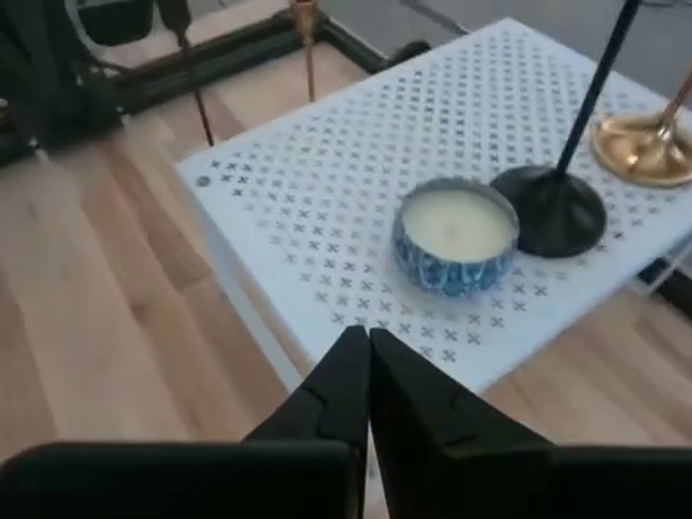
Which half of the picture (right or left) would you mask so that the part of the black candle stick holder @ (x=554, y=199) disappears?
right

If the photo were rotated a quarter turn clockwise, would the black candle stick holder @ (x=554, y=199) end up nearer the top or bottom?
bottom

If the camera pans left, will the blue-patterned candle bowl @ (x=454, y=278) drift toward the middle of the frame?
no

